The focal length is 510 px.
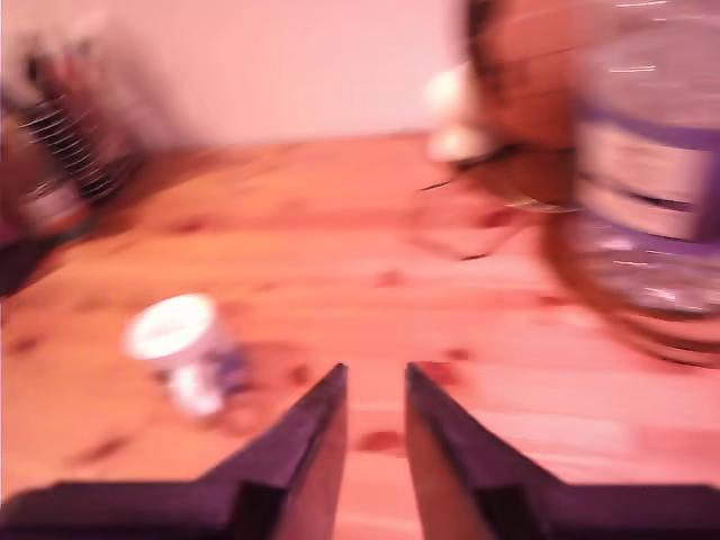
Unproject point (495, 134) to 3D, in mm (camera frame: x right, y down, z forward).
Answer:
(168, -177, 671)

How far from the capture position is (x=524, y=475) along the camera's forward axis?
80mm

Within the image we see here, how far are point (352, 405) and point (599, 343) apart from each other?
0.727 feet

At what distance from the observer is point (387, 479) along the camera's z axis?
0.40 m

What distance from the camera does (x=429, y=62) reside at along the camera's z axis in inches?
27.37

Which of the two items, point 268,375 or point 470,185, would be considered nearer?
point 268,375

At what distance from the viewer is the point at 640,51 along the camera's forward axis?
0.966 feet

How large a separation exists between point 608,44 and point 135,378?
50.8cm

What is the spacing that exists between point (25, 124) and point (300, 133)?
0.38 metres

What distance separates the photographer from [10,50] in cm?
74.8

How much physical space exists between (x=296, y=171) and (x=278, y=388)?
37.7 centimetres

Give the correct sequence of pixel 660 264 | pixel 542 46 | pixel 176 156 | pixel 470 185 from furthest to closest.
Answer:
1. pixel 176 156
2. pixel 470 185
3. pixel 542 46
4. pixel 660 264

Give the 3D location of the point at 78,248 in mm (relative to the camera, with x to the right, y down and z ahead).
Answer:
(-409, -30, 730)

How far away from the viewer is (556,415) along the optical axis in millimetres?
409

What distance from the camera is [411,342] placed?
1.607 ft

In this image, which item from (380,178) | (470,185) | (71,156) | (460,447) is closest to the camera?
(460,447)

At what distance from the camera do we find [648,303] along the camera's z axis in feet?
1.37

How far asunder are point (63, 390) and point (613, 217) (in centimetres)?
55.0

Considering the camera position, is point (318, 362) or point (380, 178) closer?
point (318, 362)

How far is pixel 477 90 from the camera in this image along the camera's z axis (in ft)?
1.72

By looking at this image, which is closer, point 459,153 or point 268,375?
point 268,375

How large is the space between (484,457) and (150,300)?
0.60 metres

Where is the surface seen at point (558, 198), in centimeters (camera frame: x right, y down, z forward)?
(22.0, -8.2, 59.0)
